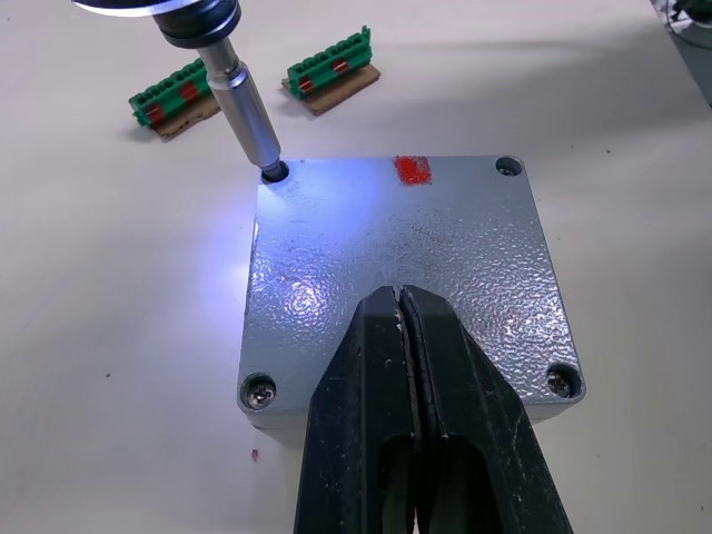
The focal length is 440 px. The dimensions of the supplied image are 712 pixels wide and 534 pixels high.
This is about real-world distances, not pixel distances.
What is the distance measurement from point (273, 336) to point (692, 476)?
0.12 meters

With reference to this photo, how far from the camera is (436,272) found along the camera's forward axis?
105 millimetres

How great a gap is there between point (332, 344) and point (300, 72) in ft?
0.48

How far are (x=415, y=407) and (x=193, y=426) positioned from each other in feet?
0.28

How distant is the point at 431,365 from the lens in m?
0.07

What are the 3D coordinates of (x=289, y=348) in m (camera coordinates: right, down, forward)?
(-0.014, 0.017, 0.091)

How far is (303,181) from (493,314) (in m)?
0.06

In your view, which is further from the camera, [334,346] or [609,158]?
[609,158]

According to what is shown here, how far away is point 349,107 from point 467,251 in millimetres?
119

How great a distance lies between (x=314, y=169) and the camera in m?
0.12

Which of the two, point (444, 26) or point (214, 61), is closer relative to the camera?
point (214, 61)

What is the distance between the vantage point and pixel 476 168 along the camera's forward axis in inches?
4.67

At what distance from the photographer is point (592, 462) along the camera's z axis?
116 millimetres

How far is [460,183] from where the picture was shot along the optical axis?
0.381 feet

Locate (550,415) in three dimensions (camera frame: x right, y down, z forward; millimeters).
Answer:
(42, 33, 96)

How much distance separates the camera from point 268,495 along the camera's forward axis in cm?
11.4

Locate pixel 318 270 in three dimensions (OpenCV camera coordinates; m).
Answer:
(-0.009, 0.001, 0.101)

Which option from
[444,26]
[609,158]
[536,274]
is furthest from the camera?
[444,26]

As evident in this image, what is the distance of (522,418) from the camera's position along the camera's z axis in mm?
62

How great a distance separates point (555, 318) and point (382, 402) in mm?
55

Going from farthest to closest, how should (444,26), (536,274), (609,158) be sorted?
(444,26), (609,158), (536,274)

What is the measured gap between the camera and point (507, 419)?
0.201ft
